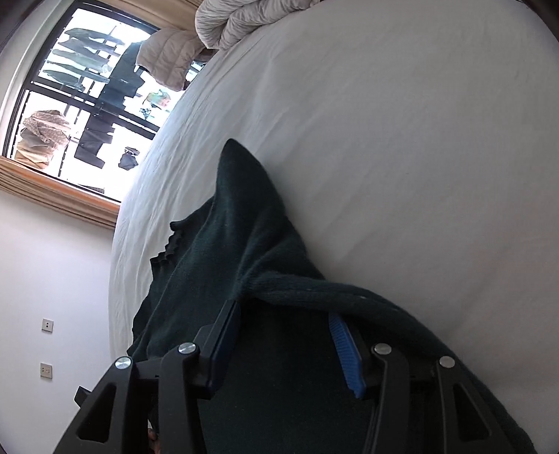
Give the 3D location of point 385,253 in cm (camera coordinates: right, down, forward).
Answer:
(7.0, 1.7, 13.8)

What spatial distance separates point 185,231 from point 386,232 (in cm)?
27.5

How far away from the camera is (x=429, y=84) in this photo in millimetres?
149

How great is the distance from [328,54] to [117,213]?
266.4cm

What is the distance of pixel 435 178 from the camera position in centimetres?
12.8

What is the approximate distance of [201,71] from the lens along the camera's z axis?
110.1cm

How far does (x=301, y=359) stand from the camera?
13.0 cm

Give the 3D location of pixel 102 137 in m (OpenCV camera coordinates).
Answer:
(-2.822, -1.517, 2.631)

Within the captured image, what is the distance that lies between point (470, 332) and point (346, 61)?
31.6 cm

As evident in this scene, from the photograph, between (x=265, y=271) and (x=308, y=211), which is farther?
(x=308, y=211)

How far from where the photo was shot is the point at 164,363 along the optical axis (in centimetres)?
6.5

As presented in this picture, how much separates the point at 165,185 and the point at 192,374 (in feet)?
1.810

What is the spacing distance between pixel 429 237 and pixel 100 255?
8.615 ft

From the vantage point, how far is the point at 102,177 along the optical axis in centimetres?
285.6

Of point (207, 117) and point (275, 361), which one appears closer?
point (275, 361)

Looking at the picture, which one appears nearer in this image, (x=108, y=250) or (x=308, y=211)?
(x=308, y=211)

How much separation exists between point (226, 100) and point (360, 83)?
1.127ft

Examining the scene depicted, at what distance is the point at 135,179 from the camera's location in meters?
1.105

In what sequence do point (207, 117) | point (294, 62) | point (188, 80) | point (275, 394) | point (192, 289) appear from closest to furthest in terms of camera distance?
1. point (275, 394)
2. point (192, 289)
3. point (294, 62)
4. point (207, 117)
5. point (188, 80)

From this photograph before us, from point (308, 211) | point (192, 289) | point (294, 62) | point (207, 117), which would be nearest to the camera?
point (308, 211)

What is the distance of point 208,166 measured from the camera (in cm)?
36.7

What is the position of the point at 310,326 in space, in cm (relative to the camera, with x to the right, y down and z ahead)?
(2.0, 6.4, 13.6)

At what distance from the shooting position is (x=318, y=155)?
20.8 cm
